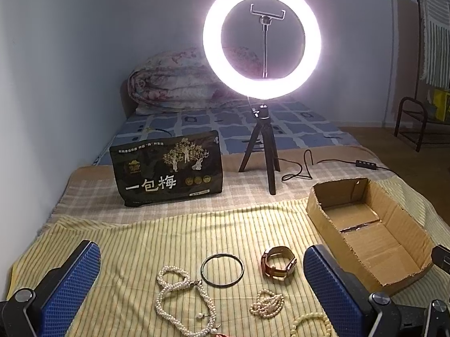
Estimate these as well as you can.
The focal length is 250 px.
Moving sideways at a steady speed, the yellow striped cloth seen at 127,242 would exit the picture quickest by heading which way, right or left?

left

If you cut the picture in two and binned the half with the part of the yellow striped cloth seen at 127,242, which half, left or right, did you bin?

left

